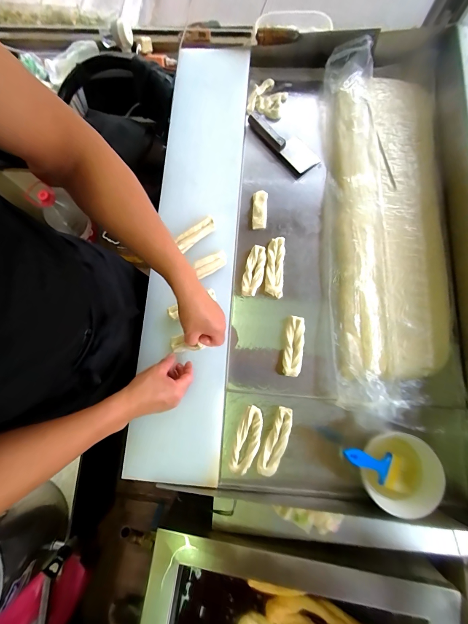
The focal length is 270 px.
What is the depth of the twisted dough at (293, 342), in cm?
57.9
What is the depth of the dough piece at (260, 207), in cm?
64.4
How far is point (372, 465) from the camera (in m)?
0.462
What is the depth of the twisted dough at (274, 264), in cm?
61.1
